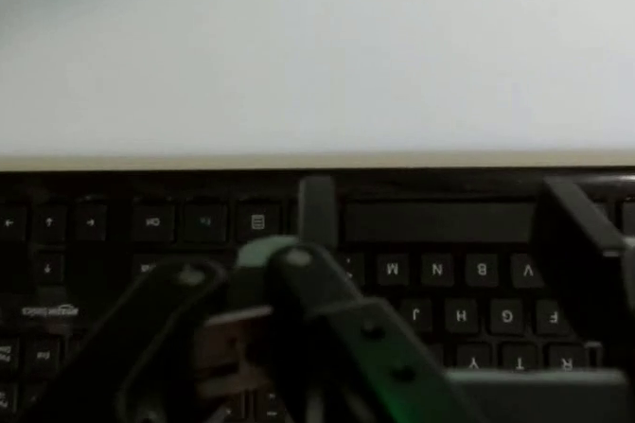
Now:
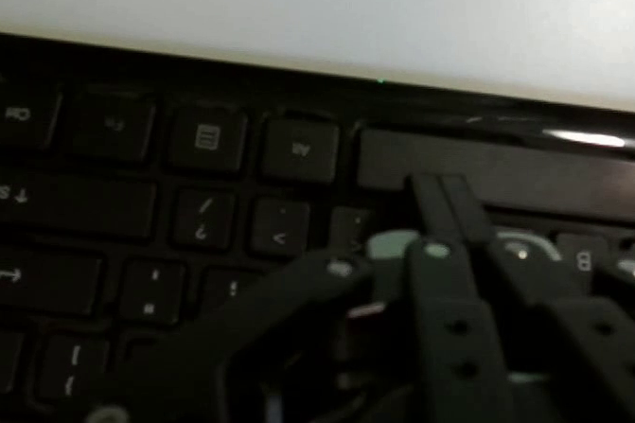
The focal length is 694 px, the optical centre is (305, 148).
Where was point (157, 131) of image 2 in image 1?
[229, 220]
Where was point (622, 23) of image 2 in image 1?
[514, 98]
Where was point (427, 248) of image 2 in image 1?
on the gripper
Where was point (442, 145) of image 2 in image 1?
[394, 208]
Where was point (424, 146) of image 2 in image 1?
[383, 210]
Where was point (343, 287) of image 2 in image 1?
on the gripper
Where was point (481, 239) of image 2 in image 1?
on the gripper
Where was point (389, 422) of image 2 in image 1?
on the gripper
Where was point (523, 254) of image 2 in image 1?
on the gripper
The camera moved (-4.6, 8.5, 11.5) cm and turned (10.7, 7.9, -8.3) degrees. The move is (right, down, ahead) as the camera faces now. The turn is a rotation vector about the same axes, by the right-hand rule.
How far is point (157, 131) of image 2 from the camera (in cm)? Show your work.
In image 1: (229, 220)
Lens distortion: small
With the camera's turn undone = (229, 220) rotated by (-10.7, -7.9, 8.3) degrees = (105, 339)
Shift in y = 339 − 131 = 208 px
Pixels from centre = 339 − 148 = 191 px
Depth = (focal length × move down − pixels from centre × move ahead) / shift = (694 × 8.5 − 191 × 11.5) / 208 = (5899 − 2196.5) / 208 = 3702.5 / 208 = 17.8 cm
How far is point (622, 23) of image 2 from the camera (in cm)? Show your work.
In image 1: (514, 98)
Lens distortion: small
With the camera's turn undone = (514, 98) rotated by (-10.7, -7.9, 8.3) degrees = (410, 251)
Shift in y = 251 − 23 = 228 px
Pixels from centre = 251 − 148 = 103 px
Depth = (focal length × move down − pixels from centre × move ahead) / shift = (694 × 8.5 − 103 × 11.5) / 228 = (5899 − 1184.5) / 228 = 4714.5 / 228 = 20.7 cm
